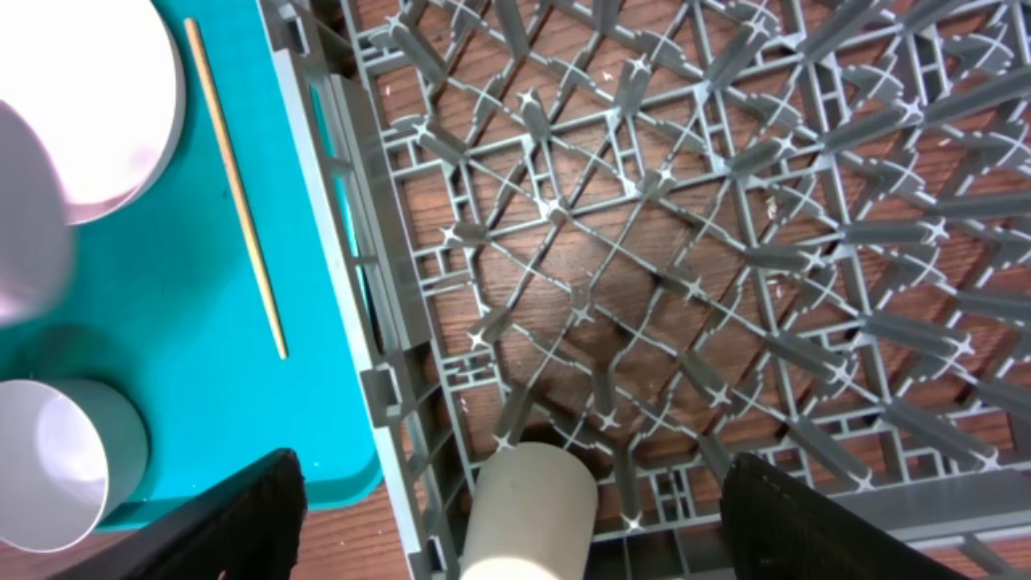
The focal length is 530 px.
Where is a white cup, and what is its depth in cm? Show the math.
Location: (73, 435)
Opposite edges: (74, 381), (74, 543)
Size in pixels = 543 - 381 = 162 px
Real size ≈ 11.2 cm
Depth = focal length · real size / size in pixels = 530 · 11.2 / 162 = 36.6 cm
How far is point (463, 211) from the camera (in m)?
0.34
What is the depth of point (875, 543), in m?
0.06
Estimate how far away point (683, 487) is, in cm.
32.7
